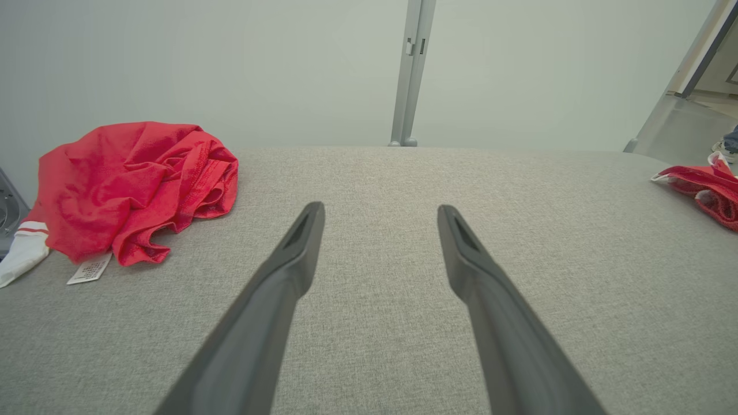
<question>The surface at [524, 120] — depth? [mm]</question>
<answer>841 mm.</answer>
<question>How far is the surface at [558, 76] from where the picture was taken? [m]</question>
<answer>0.777 m.</answer>
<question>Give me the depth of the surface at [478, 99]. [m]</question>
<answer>0.772 m.</answer>
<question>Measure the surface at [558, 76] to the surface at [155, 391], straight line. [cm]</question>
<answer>101.8 cm.</answer>
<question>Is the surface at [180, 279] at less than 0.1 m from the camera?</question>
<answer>Nope.</answer>
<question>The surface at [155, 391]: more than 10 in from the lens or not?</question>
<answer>Nope.</answer>
